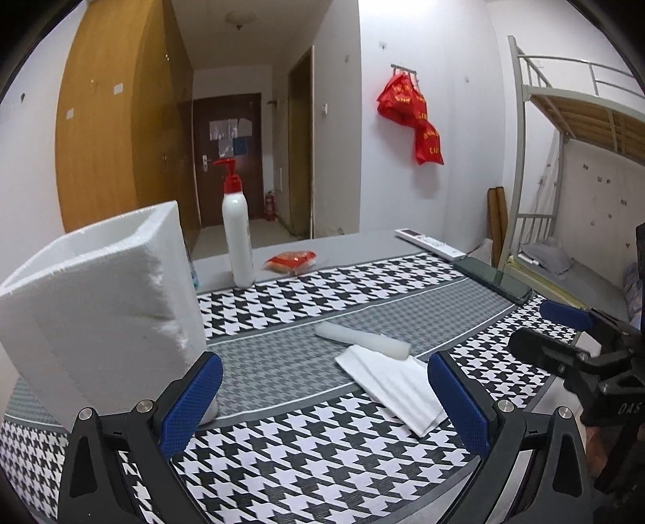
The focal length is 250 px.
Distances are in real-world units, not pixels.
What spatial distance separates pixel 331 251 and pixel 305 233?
8.238 feet

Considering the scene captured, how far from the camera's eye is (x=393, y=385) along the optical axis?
8.16 inches

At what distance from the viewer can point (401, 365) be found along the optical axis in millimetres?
231

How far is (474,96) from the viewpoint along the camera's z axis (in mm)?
1315

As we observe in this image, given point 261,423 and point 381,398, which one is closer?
point 261,423

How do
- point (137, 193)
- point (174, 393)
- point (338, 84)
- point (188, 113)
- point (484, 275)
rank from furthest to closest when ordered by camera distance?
point (188, 113) → point (338, 84) → point (137, 193) → point (484, 275) → point (174, 393)

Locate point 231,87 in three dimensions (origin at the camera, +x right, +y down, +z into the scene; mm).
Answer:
(-1379, -2880, 2679)

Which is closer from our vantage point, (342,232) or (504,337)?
(504,337)

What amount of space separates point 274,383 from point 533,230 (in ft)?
6.363

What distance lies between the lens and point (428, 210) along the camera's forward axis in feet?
5.299

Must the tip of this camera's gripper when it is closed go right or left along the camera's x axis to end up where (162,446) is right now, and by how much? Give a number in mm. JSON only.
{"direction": "left", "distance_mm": 50}

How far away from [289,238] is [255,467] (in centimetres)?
287.5

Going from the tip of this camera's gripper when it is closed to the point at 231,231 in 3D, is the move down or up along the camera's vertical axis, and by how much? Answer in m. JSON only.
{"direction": "up", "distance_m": 0.106}

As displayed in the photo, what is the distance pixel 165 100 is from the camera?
1323 millimetres

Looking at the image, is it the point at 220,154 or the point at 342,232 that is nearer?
the point at 342,232

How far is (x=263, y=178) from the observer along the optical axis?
3.535 m

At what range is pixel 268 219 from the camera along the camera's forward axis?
3666mm

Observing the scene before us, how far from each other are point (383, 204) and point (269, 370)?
141.4 cm

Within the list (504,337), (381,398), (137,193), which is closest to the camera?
(381,398)

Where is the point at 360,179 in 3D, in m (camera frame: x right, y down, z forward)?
(0.207, -0.585, 1.345)

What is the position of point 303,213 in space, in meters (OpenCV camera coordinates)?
(-0.244, -0.789, 2.856)

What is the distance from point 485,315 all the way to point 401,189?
4.381 ft

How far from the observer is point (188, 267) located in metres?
0.259

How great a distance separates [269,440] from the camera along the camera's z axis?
0.166 m

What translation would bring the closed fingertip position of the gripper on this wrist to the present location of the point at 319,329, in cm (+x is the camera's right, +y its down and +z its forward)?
(-0.6, 2.2, 15.3)

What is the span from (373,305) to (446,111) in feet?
5.780

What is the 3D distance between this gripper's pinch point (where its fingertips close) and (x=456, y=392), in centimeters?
7.3
